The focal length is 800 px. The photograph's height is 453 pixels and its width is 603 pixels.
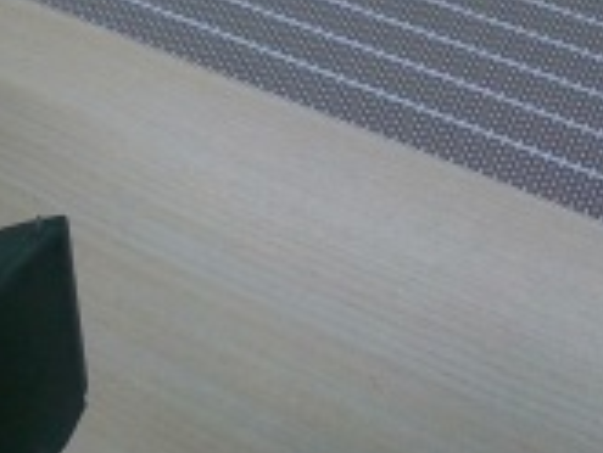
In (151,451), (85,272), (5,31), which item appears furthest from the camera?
(5,31)

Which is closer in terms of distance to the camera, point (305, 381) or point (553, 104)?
point (305, 381)

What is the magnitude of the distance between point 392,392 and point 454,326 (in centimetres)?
2.0

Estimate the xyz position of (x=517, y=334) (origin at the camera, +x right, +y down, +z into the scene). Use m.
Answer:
(0.048, 0.024, 0.173)

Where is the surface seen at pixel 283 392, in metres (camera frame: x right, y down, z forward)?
(-0.003, 0.035, 0.171)

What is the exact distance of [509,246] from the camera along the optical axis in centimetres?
18.4

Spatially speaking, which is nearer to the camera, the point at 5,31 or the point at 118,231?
the point at 118,231

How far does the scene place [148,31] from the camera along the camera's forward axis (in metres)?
0.225

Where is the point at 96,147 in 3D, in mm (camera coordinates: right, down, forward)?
(-51, -20, 206)

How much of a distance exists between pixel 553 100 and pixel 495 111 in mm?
16

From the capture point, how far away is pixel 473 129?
0.661ft

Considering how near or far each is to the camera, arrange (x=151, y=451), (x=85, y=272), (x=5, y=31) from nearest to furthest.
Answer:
1. (x=151, y=451)
2. (x=85, y=272)
3. (x=5, y=31)

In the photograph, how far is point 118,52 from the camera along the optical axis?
22.2 centimetres

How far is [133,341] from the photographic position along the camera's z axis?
17.9cm

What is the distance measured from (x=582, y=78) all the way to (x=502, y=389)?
0.091 metres

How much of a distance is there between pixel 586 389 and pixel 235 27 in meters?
0.134

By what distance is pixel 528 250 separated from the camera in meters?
0.183

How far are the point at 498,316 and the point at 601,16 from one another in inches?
3.96

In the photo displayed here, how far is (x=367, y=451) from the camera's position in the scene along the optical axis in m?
0.163

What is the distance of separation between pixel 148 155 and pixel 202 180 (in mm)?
17

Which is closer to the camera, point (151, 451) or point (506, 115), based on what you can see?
point (151, 451)

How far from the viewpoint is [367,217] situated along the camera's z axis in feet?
0.625

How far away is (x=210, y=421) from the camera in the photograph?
0.169 m
